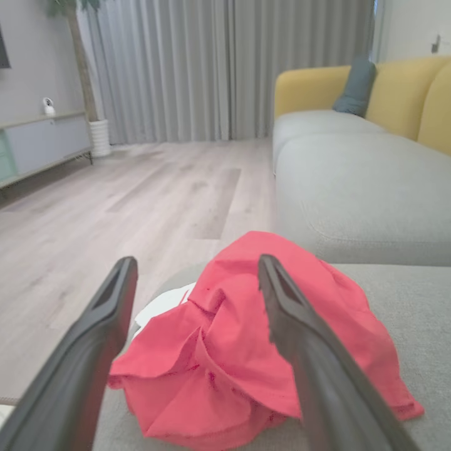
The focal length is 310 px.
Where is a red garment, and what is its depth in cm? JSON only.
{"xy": [227, 389], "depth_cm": 23.3}
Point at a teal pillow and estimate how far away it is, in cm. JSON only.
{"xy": [352, 102], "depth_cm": 209.0}
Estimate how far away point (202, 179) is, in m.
2.219
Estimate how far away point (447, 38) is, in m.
1.648
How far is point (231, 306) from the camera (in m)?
0.252
